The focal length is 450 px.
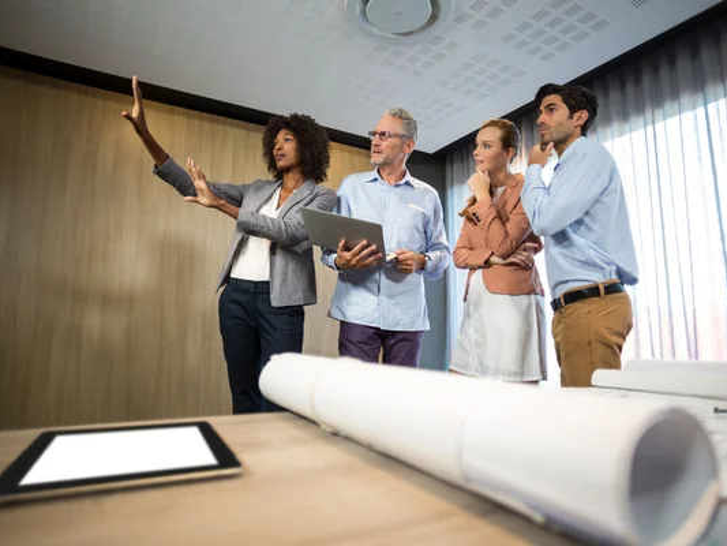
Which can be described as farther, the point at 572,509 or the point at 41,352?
the point at 41,352

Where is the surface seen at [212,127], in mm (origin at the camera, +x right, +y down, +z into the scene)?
(-1065, -1022, 3197)

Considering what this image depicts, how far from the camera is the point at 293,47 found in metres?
2.44

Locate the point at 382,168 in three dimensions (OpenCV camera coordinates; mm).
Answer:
(82, -449, 1952)

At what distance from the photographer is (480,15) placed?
2.19 m

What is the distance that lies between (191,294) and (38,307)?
838 mm

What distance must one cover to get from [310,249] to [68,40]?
1.91m

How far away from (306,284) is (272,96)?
1.79 m

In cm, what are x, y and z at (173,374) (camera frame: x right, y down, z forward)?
(-122, 65, 292)

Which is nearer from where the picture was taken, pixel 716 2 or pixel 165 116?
pixel 716 2

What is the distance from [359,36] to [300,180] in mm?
947

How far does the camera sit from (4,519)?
29cm

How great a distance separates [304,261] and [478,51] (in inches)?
63.1

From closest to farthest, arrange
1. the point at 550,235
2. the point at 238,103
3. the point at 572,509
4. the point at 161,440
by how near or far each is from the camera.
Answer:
the point at 572,509
the point at 161,440
the point at 550,235
the point at 238,103

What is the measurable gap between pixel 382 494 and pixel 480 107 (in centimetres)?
307

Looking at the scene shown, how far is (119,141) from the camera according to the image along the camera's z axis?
9.52ft

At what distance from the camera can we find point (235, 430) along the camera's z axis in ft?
1.77

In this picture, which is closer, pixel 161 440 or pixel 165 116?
pixel 161 440

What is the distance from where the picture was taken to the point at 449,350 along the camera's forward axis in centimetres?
380

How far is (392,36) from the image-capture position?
2328 mm

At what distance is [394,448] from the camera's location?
1.32 feet

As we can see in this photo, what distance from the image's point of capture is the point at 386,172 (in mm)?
1956

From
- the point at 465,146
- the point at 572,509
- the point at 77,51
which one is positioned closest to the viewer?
the point at 572,509
